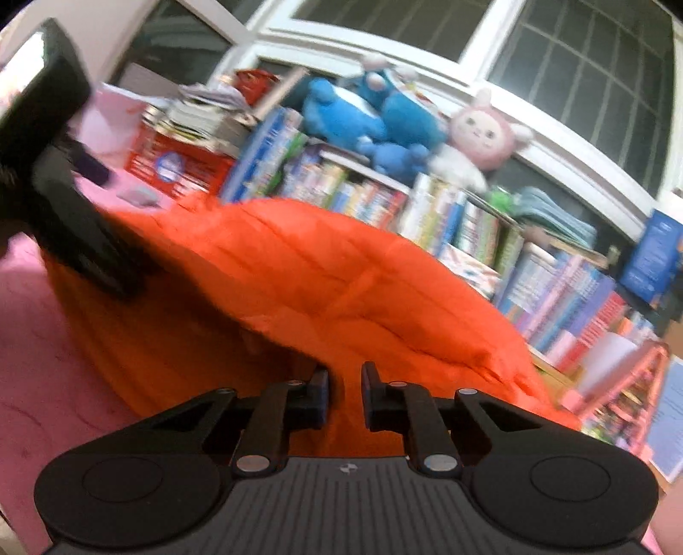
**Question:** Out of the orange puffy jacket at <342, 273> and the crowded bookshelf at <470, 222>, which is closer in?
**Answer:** the orange puffy jacket

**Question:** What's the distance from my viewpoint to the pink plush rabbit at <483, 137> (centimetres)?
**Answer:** about 59.6 centimetres

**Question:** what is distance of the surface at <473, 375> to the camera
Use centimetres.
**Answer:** about 27.2 centimetres

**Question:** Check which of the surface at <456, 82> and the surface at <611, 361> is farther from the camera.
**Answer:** the surface at <456, 82>

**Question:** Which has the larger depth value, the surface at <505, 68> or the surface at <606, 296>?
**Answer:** the surface at <505, 68>

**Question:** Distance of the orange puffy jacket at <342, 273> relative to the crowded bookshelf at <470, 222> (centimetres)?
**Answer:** about 40.5 centimetres

